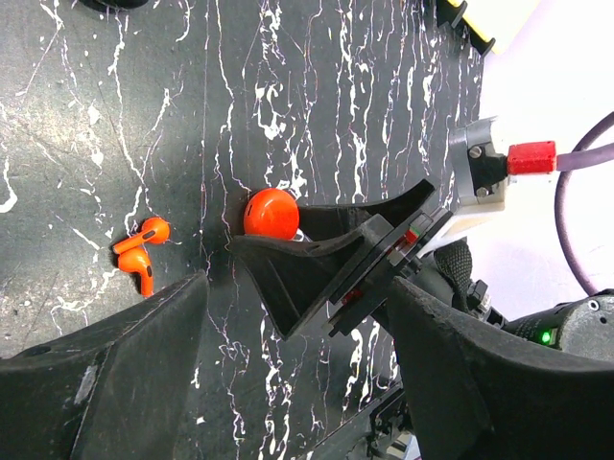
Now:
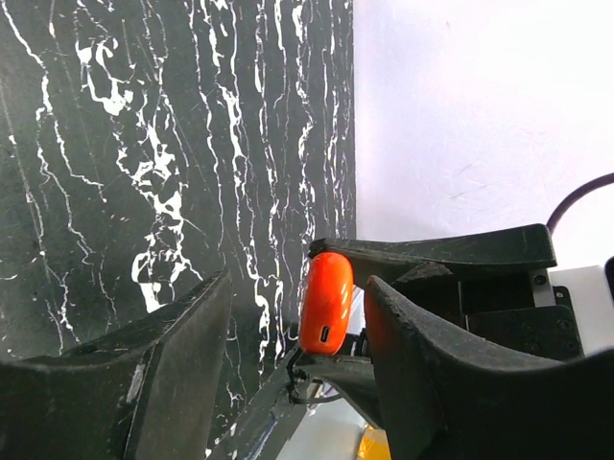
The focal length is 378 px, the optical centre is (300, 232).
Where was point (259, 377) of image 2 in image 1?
[342, 412]
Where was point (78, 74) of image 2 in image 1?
[252, 105]
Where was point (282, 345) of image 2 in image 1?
[369, 389]
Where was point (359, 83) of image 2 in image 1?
hidden
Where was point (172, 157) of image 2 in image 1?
[304, 181]
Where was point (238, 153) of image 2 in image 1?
[358, 191]
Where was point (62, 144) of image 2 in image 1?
[232, 153]
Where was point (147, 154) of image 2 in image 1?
[287, 175]
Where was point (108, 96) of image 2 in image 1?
[269, 124]
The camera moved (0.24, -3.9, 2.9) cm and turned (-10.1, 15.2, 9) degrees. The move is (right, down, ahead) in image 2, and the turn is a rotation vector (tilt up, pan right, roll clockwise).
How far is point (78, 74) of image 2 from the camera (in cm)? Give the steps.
Same point in image 1: (252, 105)
Lens distortion: small
Without the rotation = (252, 105) rotated by (10.1, -15.2, -9) degrees = (106, 30)
Disparity in y = 30 - 74 = -44 px
Pixels from centre = 30 - 232 = -202 px
Depth = (focal length × move down - pixels from centre × move ahead) / disparity = (378 × (-3.9) - (-202) × 2.9) / (-44) = (-1474.2 - (-585.8)) / (-44) = -888.4 / (-44) = 20.2 cm
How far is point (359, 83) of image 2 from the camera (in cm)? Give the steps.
Same point in image 1: hidden, so can't triangulate
Depth ≈ 70.8 cm
